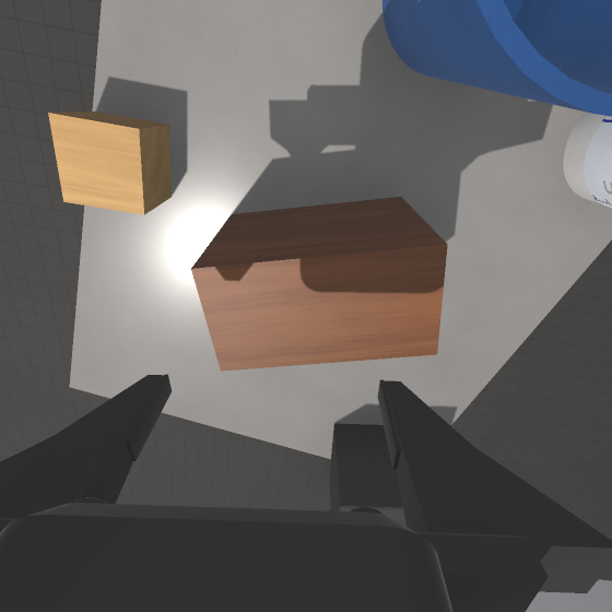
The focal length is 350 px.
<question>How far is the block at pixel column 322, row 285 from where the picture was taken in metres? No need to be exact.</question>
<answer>0.12 m</answer>
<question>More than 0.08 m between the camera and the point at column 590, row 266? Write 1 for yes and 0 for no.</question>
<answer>1</answer>
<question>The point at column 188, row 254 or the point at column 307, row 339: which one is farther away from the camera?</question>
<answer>the point at column 188, row 254</answer>
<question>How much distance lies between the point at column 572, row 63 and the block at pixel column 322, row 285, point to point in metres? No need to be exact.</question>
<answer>0.09 m</answer>
